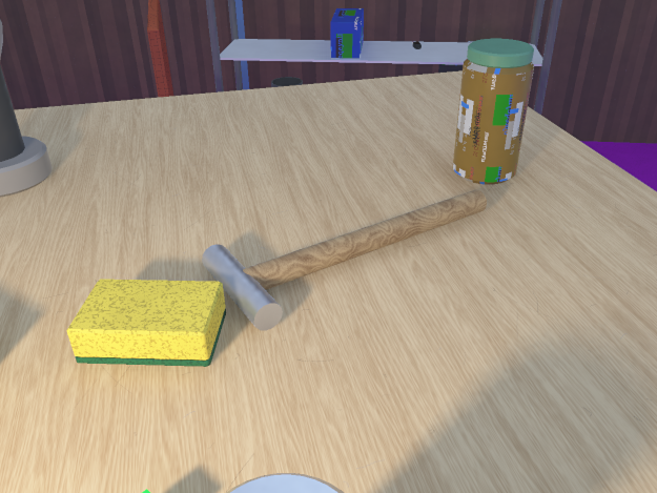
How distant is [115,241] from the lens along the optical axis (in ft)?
2.107

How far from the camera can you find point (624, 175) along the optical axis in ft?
2.489

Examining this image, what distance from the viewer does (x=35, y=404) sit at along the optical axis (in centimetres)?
44.9

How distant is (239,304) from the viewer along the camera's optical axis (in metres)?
0.525

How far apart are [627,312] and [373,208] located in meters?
0.281

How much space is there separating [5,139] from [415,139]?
52.0 centimetres

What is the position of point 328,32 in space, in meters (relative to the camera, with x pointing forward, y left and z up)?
(2.795, 0.000, 0.966)

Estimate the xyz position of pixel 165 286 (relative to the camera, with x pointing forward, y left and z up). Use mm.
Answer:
(514, 136, -33)

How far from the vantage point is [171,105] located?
0.996m

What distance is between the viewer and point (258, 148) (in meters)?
0.843

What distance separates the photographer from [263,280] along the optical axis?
548 millimetres

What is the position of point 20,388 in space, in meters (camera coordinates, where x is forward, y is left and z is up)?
(0.463, 0.233, -0.107)

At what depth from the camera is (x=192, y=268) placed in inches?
23.50

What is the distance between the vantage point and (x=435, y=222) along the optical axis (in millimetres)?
638

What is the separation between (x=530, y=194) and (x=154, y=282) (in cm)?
43.9
